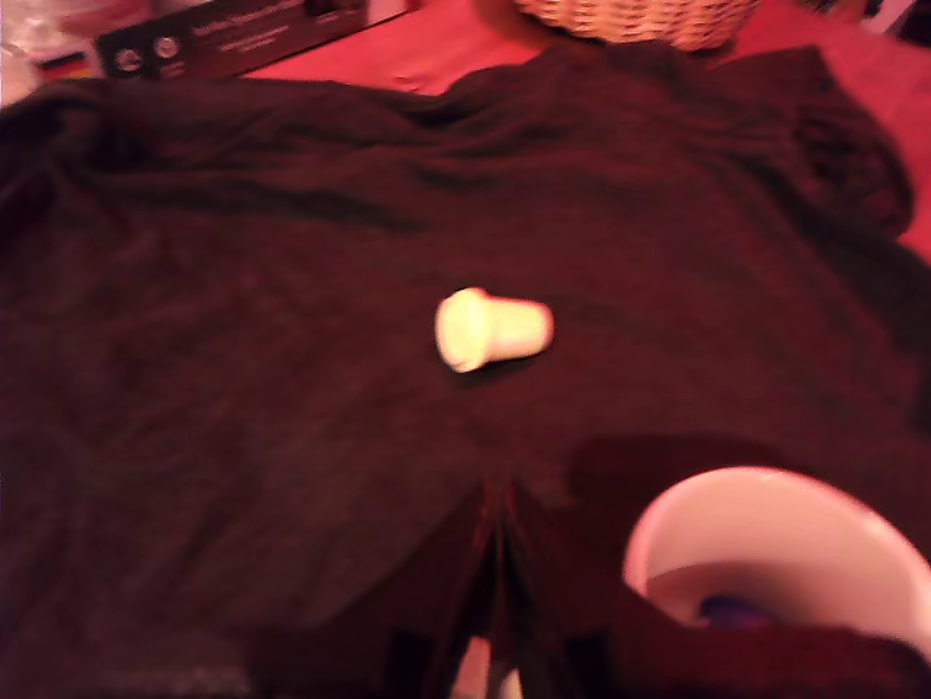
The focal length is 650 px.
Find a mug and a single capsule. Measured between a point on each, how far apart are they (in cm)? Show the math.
Mug: at (780, 561), depth ≈ 20.2 cm
Single capsule: at (492, 328), depth ≈ 28.5 cm
Offset across the image ≈ 11.3 cm
Depth offset = 28.5 − 20.2 = 8.3 cm
Total distance = √(offset across the image² + depth offset²) = √(11.3² + 8.3²) = 14.0 cm
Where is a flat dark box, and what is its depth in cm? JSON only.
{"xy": [233, 37], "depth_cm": 43.5}
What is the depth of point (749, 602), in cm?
22.5
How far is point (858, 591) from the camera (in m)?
0.18
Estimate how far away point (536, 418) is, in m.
0.29
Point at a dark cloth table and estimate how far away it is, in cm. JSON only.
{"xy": [218, 364], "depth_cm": 29.2}
